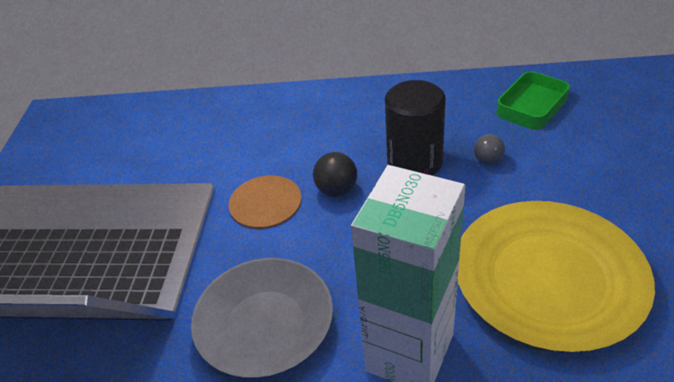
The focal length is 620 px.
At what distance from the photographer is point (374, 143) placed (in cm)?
86.3

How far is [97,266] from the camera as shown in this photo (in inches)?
28.49

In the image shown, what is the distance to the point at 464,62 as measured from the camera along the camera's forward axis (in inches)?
100.99

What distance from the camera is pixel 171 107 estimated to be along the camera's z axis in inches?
38.22

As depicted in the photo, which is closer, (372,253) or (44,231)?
(372,253)

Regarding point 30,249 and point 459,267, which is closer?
point 459,267

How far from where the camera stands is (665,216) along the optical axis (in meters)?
0.72

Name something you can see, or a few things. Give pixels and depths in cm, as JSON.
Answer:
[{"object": "laptop", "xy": [98, 249], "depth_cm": 74.3}, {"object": "plate", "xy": [555, 276], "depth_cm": 66.9}, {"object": "tray", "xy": [532, 100], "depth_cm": 89.9}]

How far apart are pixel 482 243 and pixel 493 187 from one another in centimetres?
10.9

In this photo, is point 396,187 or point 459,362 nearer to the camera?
point 396,187

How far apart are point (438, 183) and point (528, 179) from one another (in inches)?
13.41

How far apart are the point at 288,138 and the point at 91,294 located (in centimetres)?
34.2

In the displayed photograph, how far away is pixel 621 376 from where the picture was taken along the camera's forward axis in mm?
584

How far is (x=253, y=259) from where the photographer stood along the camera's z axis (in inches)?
27.42

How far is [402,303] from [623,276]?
0.29m

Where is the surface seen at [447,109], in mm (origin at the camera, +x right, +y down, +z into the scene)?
(162, -120, 906)

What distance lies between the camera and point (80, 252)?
2.433 ft

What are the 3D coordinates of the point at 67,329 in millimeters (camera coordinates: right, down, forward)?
(-297, 153, 677)
